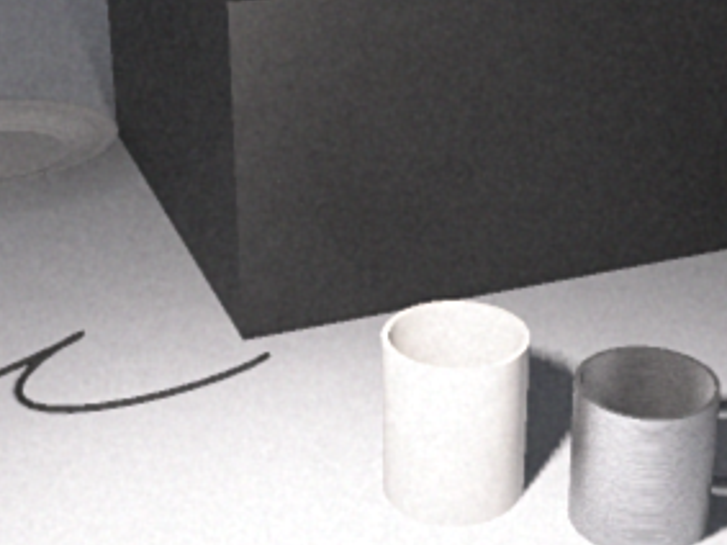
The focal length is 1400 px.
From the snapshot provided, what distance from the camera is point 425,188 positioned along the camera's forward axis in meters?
0.903

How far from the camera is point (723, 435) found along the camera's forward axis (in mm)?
791

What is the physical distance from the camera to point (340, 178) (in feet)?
2.884

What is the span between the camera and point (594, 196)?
3.126 ft

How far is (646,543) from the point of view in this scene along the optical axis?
69.1 cm

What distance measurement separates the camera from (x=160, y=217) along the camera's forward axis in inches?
42.51

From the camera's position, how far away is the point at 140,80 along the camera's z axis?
110.2 centimetres

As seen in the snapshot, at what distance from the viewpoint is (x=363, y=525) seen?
0.726 m

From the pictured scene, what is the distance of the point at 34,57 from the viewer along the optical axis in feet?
4.736
